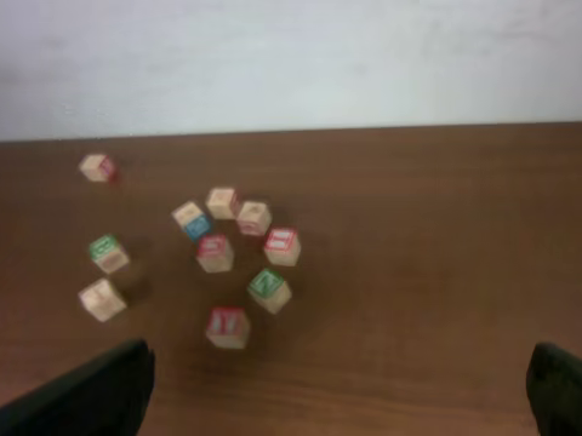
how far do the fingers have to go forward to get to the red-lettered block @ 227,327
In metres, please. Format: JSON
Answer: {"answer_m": 0.235}
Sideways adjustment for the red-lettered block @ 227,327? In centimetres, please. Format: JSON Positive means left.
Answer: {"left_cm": 11.2}
